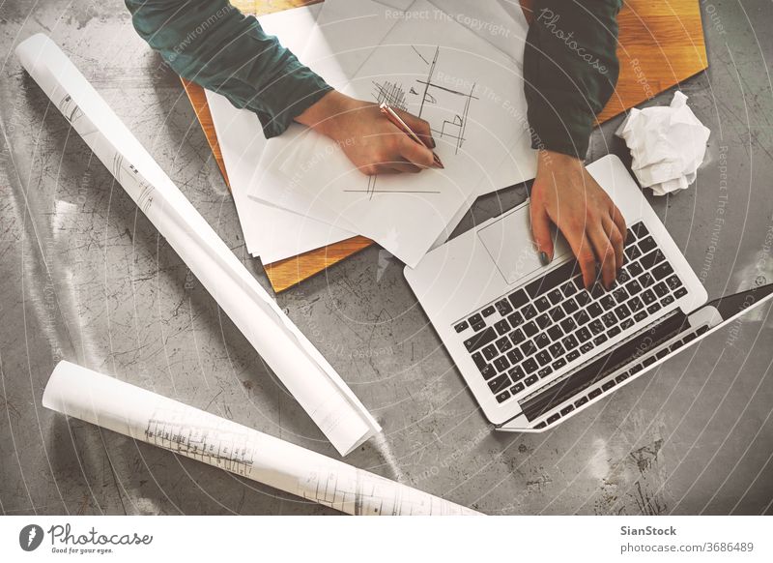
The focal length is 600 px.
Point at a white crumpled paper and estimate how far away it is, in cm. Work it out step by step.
Location: (665, 145)
Endpoints: (667, 192), (673, 94)
Apparent size = √((673 - 667)² + (192 - 94)²) = 98 px
Actual size ≈ 12.4 cm
Distance = focal length × actual size / apparent size = 600 × 12.4 / 98 = 75.9 cm
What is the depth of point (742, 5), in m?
0.782
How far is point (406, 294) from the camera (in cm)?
76.1
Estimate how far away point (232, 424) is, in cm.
74.3
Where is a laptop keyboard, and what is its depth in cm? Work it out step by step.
Location: (566, 316)
Endpoints: (473, 361), (671, 266)
Apparent size = √((671 - 473)² + (361 - 266)²) = 220 px
Actual size ≈ 27.3 cm
Distance = focal length × actual size / apparent size = 600 × 27.3 / 220 = 74.5 cm
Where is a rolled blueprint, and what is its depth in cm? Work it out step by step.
Location: (232, 447)
Endpoints: (46, 385), (475, 513)
Apparent size = √((475 - 46)² + (513 - 385)²) = 448 px
Actual size ≈ 54.7 cm
Distance = focal length × actual size / apparent size = 600 × 54.7 / 448 = 73.3 cm
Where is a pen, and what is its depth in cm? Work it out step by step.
Location: (406, 129)
Endpoints: (381, 103), (444, 166)
Apparent size = √((444 - 381)² + (166 - 103)²) = 89 px
Actual size ≈ 11.2 cm
Distance = focal length × actual size / apparent size = 600 × 11.2 / 89 = 75.5 cm
